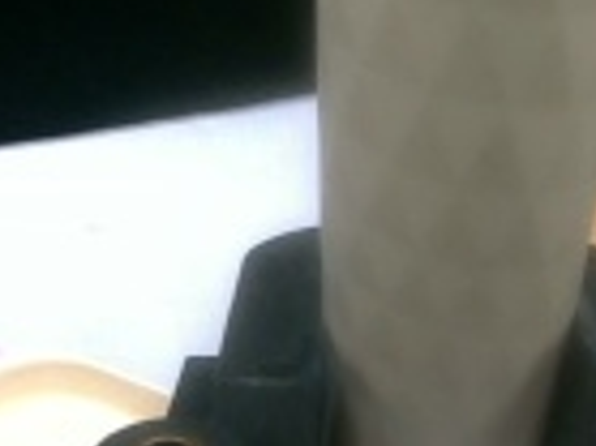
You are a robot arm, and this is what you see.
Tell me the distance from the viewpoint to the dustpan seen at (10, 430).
11.6 inches.
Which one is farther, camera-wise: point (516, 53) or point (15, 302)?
Point (15, 302).
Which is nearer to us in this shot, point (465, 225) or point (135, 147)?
Point (465, 225).
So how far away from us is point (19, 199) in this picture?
16.0 inches.
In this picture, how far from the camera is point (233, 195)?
17.1 inches.
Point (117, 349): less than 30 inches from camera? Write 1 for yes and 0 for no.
1
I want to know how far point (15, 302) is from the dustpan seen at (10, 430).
2.7 inches.
